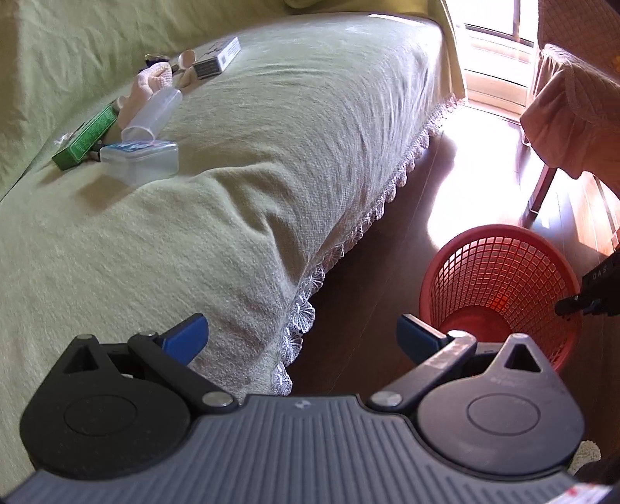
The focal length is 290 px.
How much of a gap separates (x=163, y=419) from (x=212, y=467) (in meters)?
0.018

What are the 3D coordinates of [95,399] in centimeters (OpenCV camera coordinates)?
(-5.3, 3.7, 5.0)

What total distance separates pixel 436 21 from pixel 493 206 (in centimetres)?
55.2

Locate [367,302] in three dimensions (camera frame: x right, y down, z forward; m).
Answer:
(0.128, 0.107, 0.592)

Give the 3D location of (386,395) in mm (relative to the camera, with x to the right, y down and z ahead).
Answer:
(20, 35, 63)

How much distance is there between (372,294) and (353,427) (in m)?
0.570

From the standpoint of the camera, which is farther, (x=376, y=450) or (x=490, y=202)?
(x=490, y=202)

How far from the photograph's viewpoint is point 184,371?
72 mm

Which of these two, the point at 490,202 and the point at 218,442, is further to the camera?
the point at 490,202

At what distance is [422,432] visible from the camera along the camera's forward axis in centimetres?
4.9

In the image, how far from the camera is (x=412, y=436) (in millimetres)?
48

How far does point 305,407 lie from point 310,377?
0.492 m

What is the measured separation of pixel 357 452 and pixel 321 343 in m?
0.523

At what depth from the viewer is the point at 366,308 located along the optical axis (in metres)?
0.584

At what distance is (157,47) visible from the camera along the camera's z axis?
0.477 m

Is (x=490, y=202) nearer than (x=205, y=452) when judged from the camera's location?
No

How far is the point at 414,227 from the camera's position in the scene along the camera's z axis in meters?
0.733

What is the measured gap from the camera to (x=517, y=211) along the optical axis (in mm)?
690

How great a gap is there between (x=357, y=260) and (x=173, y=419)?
25.09 inches

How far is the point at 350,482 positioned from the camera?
0.038 meters

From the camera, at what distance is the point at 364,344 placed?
1.760 ft
